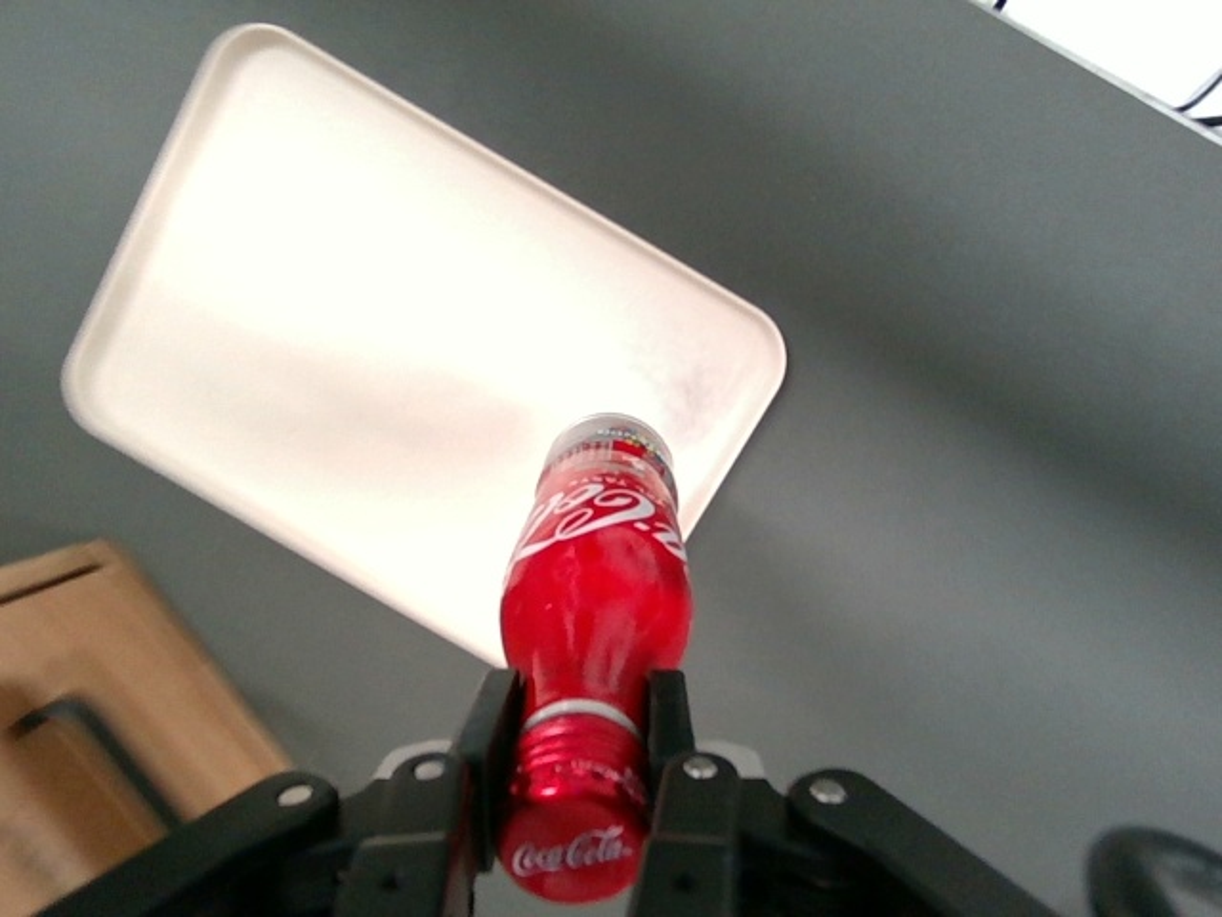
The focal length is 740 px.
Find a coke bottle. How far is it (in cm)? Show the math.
Location: (592, 612)
Endpoints: (506, 659), (680, 660)
Span in the image = √((680 − 506)² + (660 − 659)²) = 174 px
True span ≈ 3.8 cm
Depth = focal length × true span / span in the image = 740 × 3.8 / 174 = 16.2 cm
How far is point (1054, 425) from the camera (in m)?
0.438
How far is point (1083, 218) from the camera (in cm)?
42.2
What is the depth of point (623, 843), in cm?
11.8
